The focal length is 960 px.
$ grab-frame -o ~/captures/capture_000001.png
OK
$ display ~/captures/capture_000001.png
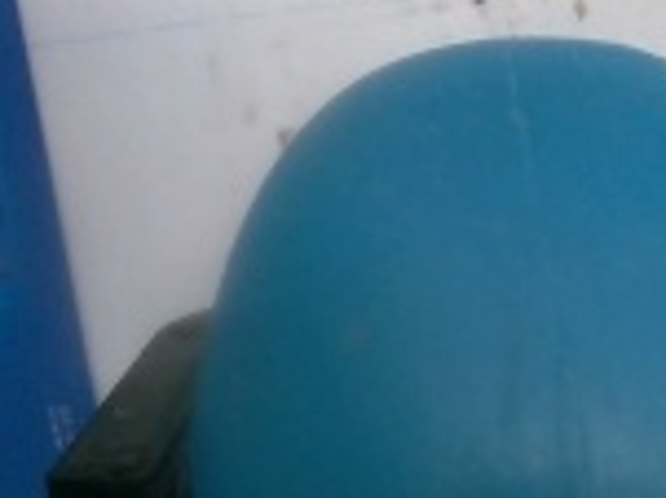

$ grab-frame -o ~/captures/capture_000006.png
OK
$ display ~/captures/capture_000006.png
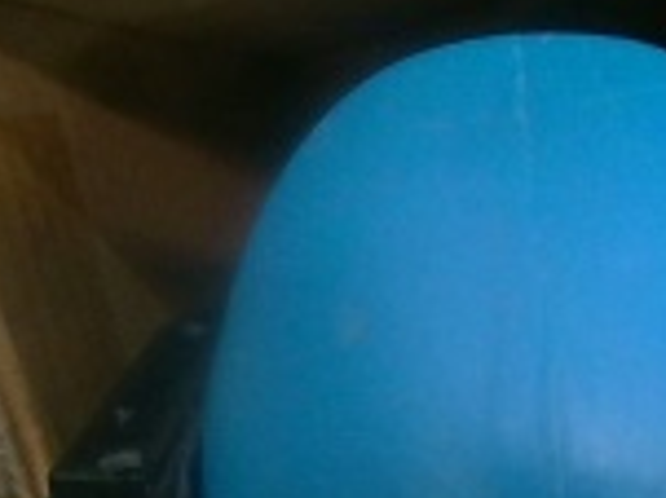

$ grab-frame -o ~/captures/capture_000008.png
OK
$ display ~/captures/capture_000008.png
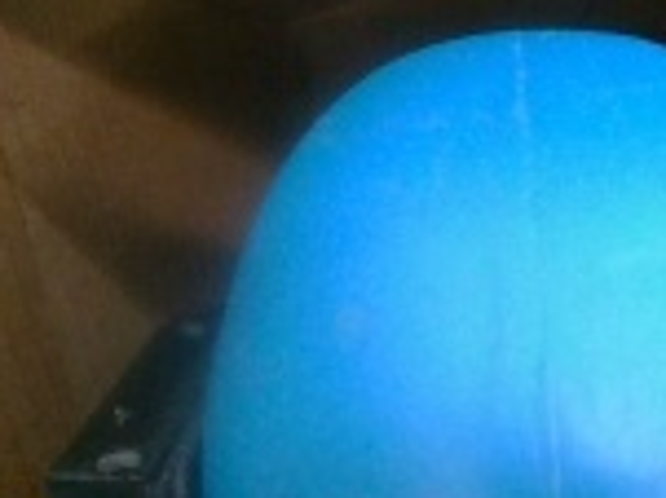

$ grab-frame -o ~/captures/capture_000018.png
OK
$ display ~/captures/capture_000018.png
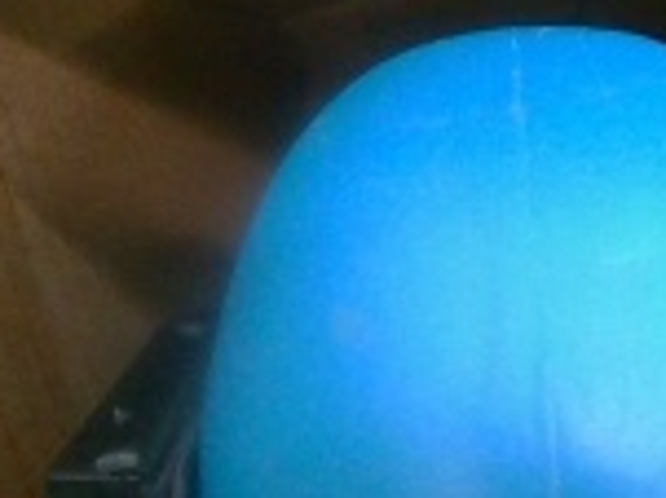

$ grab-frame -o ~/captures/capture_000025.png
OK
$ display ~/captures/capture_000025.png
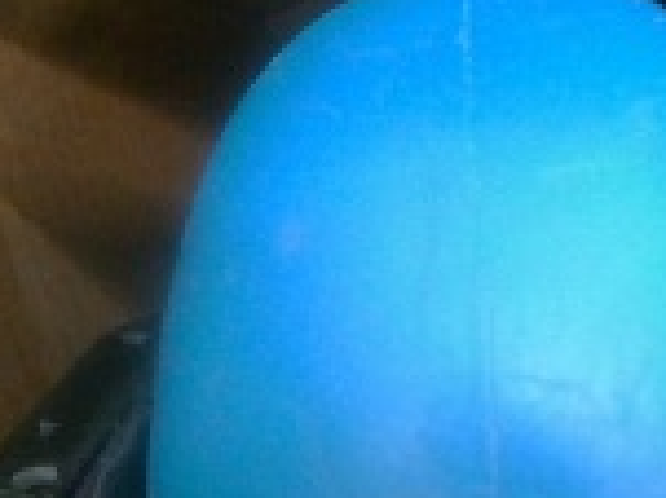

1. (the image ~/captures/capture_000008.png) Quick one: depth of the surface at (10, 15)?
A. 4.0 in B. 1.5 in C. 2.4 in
A. 4.0 in
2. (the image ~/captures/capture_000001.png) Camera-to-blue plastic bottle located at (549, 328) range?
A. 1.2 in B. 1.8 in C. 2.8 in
C. 2.8 in
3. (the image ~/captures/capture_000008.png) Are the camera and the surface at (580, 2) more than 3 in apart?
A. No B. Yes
B. Yes
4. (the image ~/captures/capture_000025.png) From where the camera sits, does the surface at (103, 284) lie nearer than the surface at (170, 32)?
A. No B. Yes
B. Yes
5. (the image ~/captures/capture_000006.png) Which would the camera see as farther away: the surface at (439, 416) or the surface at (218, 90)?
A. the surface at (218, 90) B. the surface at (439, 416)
A. the surface at (218, 90)
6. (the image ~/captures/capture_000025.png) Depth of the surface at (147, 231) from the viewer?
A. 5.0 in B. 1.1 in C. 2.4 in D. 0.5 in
A. 5.0 in
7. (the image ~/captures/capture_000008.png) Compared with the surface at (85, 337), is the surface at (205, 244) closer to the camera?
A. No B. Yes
A. No
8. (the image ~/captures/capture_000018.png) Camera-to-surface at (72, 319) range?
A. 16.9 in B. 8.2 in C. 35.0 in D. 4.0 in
D. 4.0 in
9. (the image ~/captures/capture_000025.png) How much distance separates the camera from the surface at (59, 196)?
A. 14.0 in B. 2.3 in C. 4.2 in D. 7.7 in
C. 4.2 in
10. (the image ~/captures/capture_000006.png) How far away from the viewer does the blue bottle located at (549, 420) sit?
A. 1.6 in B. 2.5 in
B. 2.5 in
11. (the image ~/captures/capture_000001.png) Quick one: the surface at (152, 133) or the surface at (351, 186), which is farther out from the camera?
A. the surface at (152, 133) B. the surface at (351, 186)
A. the surface at (152, 133)
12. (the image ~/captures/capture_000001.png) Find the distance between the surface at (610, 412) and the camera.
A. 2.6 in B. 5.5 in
A. 2.6 in
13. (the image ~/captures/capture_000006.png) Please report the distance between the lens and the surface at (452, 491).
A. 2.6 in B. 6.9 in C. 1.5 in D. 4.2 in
A. 2.6 in
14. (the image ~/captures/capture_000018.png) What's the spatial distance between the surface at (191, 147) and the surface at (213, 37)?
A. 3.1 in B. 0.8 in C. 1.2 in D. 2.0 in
C. 1.2 in
